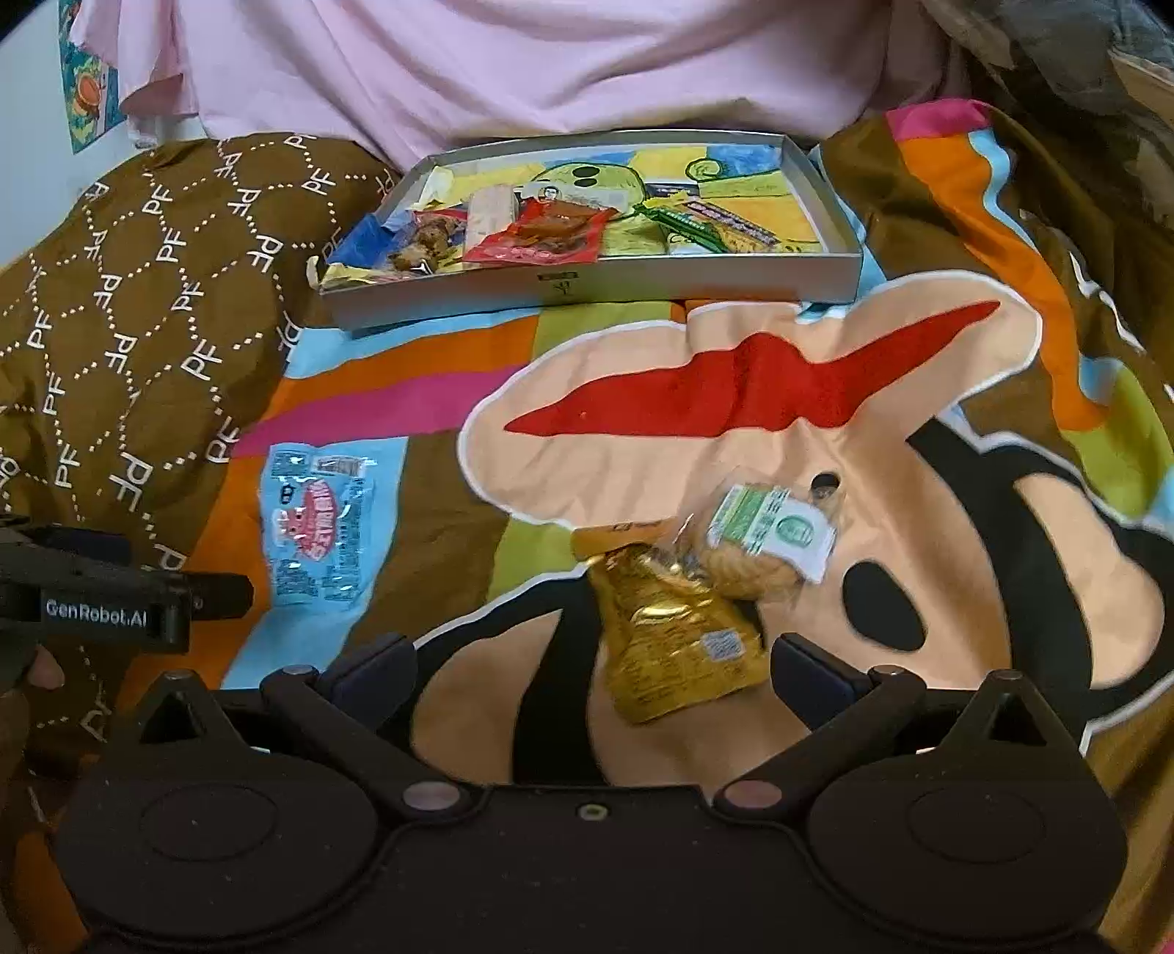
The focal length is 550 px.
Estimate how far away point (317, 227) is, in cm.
36.5
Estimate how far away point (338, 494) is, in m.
0.273
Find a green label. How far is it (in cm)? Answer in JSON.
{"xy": [767, 547], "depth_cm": 20.1}
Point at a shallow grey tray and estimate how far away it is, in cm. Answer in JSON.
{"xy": [587, 282], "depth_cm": 30.0}
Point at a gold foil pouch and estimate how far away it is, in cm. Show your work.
Location: (672, 635)
Edges: (603, 647), (733, 602)
Size in pixels = sqrt((733 - 603)^2 + (647 - 602)^2) = 138 px
Real size ≈ 5.6 cm
Depth = focal length * real size / size in pixels = 550 * 5.6 / 138 = 22.3 cm
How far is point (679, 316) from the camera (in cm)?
30.7
